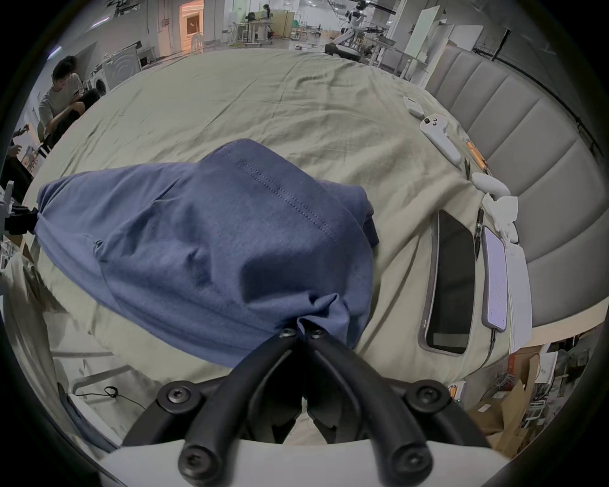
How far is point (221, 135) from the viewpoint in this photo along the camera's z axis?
18.2 centimetres

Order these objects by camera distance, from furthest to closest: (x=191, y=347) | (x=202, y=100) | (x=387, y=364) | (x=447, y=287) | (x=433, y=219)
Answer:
(x=202, y=100)
(x=433, y=219)
(x=447, y=287)
(x=387, y=364)
(x=191, y=347)

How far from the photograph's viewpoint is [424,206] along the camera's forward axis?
188 millimetres

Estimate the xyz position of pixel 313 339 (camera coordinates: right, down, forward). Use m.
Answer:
(0.005, 0.047, 0.080)

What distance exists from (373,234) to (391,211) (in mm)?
48

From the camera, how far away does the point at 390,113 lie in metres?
0.283

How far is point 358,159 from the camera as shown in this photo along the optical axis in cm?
19.9

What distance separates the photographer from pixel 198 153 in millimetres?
167

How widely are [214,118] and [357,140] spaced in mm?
205

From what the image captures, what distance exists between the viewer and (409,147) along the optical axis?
0.779 feet

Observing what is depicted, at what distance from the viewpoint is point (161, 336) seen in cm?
10.0

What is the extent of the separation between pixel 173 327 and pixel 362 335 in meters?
0.148

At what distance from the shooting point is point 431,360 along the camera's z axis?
127mm

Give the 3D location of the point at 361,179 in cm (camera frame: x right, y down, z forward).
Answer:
(6.3, -7.1, 18.5)

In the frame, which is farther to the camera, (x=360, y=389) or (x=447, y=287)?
(x=447, y=287)

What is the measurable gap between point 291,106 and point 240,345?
311mm

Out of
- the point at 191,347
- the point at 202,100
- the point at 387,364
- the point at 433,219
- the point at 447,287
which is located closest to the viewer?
the point at 191,347

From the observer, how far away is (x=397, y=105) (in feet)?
1.039

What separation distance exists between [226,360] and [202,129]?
261mm

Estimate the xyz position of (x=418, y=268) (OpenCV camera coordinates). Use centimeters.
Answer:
(11.5, 2.4, 15.7)

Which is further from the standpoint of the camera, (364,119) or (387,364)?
(364,119)

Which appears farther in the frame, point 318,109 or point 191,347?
point 318,109

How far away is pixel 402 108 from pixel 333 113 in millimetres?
243
